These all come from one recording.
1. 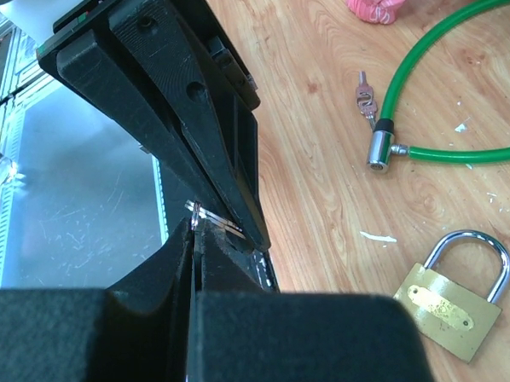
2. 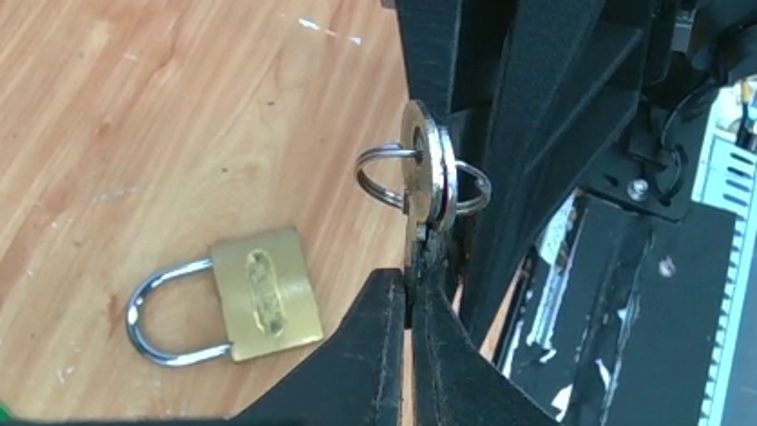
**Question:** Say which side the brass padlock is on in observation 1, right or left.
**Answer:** right

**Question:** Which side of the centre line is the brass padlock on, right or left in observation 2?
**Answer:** left

